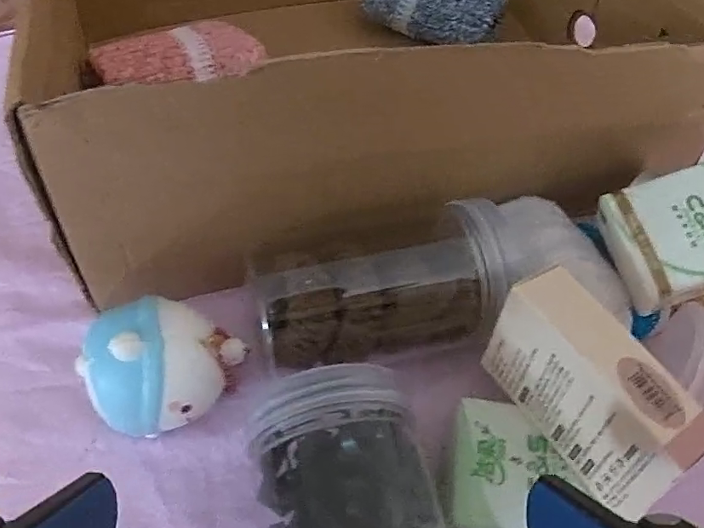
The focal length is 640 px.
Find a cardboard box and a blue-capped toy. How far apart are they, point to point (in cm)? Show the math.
Cardboard box: at (380, 132), depth ≈ 19.2 cm
Blue-capped toy: at (151, 367), depth ≈ 18.7 cm
Offset in the image plane ≈ 10.1 cm
Depth offset = 19.2 − 18.7 = 0.5 cm
Distance = √(offset in the image plane² + depth offset²) = √(10.1² + 0.5²) = 10.1 cm
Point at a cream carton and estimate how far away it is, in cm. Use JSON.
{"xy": [594, 387], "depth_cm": 16.9}
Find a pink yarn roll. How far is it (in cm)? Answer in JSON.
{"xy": [177, 51], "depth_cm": 28.1}
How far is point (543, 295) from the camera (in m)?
0.186
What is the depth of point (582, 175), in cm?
24.2
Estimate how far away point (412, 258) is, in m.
0.208
